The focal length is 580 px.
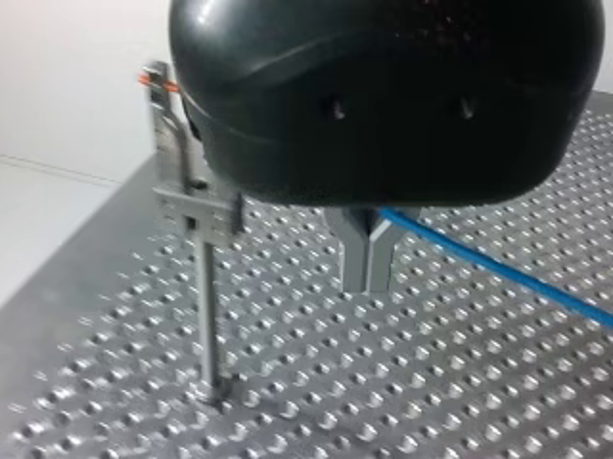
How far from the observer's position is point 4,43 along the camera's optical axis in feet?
4.679

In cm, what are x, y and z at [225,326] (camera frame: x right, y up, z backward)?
(-4.7, -5.6, -33.8)

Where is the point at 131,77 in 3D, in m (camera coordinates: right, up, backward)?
(-0.410, 0.356, -1.385)

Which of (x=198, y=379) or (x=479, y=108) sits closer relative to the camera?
(x=479, y=108)

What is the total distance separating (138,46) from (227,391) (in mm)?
1190

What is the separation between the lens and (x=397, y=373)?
319 millimetres

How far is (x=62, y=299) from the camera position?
13.52 inches

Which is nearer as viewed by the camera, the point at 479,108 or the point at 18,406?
the point at 479,108

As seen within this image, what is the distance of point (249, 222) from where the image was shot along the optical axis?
0.417 m

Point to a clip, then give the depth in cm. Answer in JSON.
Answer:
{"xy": [207, 316], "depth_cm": 26.5}

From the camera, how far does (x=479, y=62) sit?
0.250 ft

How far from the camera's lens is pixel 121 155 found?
154.1 centimetres

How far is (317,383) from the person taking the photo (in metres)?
0.309

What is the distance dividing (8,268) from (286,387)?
123.7 centimetres

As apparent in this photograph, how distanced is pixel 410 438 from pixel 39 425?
0.179m

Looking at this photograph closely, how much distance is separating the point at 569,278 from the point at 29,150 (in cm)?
155.4

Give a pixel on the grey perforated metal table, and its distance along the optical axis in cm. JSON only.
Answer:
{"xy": [485, 383], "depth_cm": 31.8}

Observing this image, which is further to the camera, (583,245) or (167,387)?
(583,245)

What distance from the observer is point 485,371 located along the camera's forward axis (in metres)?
0.329
